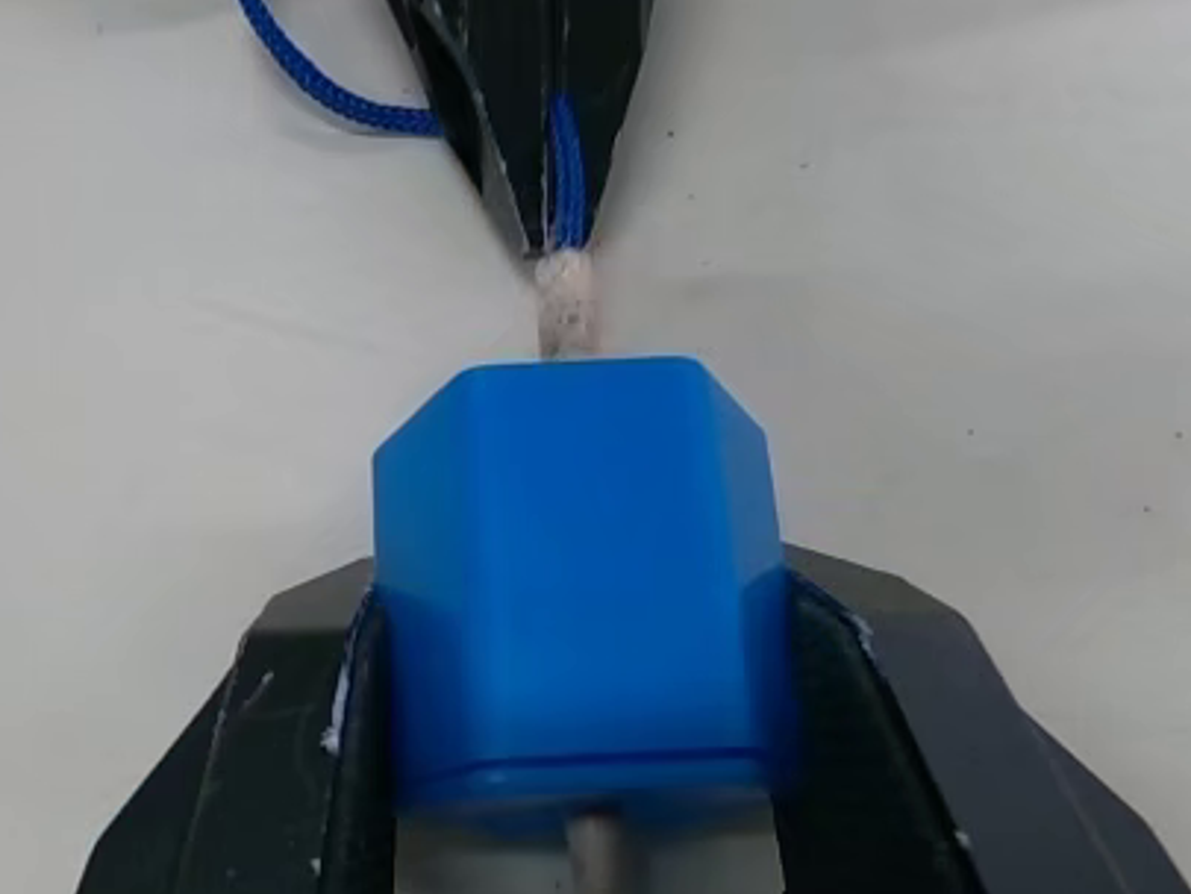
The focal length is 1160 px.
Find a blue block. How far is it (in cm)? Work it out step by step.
Position in the image: (583, 598)
Endpoints: (567, 362), (593, 802)
Size in pixels = √((593 − 567)² + (802 − 362)²) = 441 px
True size ≈ 3.1 cm
Depth = focal length × true size / size in pixels = 1160 × 3.1 / 441 = 8.2 cm
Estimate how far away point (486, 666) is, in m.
0.08
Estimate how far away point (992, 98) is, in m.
0.12
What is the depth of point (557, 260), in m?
0.11
